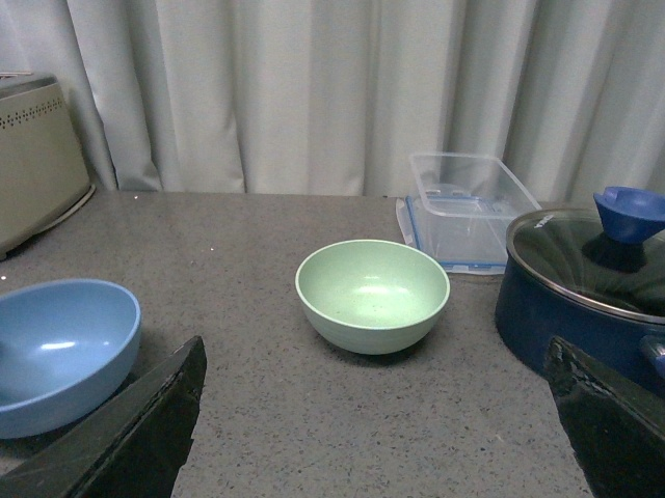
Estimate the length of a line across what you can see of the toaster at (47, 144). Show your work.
True size ≈ 21.6 cm
Endpoints: (47, 74), (47, 227)
Size in pixels = 227 − 74 = 153 px
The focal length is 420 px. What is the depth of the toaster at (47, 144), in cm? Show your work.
Depth = focal length × true size / size in pixels = 420 × 21.6 / 153 = 59.3 cm
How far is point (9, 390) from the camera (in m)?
0.333
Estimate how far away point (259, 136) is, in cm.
65.0
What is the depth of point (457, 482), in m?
0.273
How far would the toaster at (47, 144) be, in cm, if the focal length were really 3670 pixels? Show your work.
Depth = focal length × true size / size in pixels = 3670 × 21.6 / 153 = 518.1 cm
